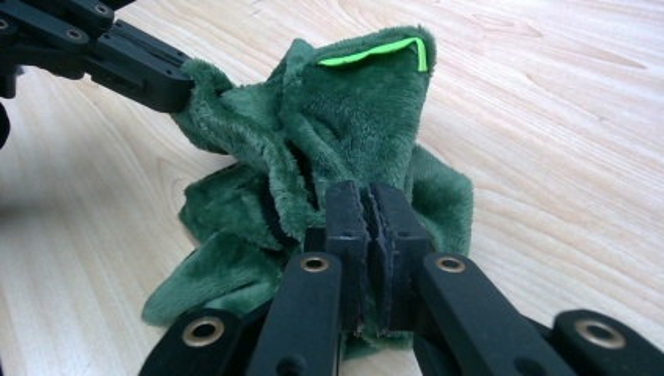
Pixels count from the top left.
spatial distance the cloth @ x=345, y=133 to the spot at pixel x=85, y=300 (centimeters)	18.1
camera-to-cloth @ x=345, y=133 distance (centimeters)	12.0
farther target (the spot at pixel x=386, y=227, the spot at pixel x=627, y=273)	spot at pixel x=627, y=273
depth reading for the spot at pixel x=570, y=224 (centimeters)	17.7
